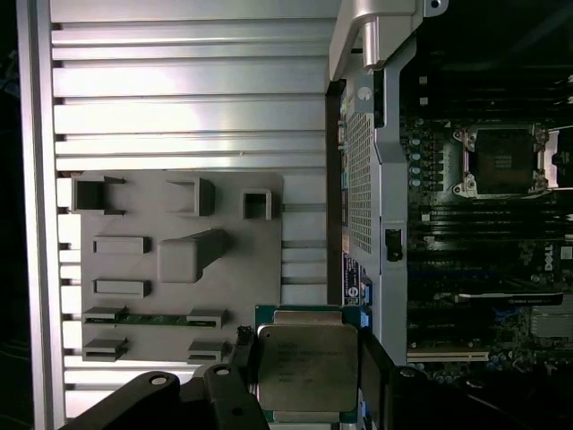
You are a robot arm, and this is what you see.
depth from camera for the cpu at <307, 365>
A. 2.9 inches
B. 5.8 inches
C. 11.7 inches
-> B
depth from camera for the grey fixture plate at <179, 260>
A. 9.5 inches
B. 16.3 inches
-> A
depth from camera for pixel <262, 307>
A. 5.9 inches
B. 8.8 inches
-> A
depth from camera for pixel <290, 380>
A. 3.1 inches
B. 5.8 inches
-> B
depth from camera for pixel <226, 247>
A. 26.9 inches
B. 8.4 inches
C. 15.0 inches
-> C
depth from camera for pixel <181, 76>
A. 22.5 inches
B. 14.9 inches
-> B
